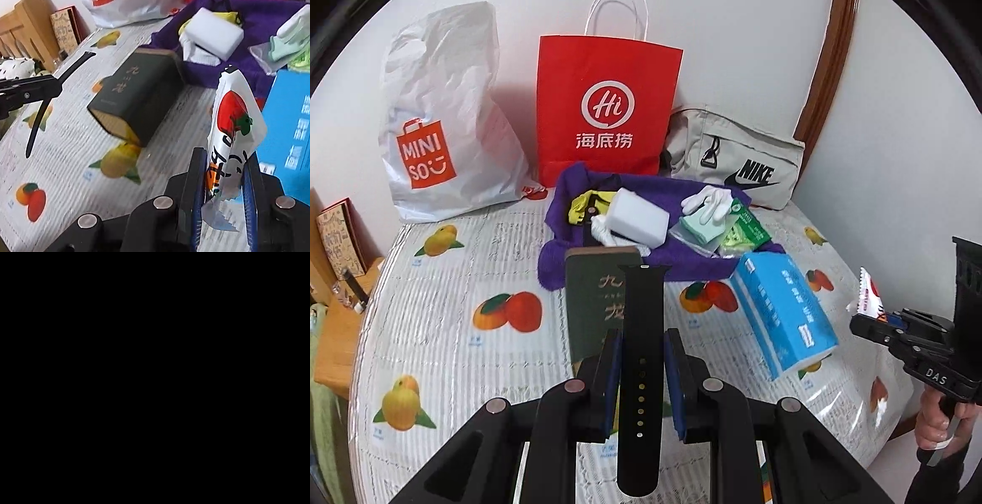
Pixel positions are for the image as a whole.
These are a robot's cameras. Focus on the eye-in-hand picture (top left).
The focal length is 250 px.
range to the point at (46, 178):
0.36 metres
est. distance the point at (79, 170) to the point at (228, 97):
0.29 metres
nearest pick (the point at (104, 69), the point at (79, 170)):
the point at (79, 170)
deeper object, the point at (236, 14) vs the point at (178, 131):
the point at (236, 14)
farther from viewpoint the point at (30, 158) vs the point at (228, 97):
the point at (30, 158)
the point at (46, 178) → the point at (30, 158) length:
0.08 metres
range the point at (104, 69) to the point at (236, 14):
0.28 metres
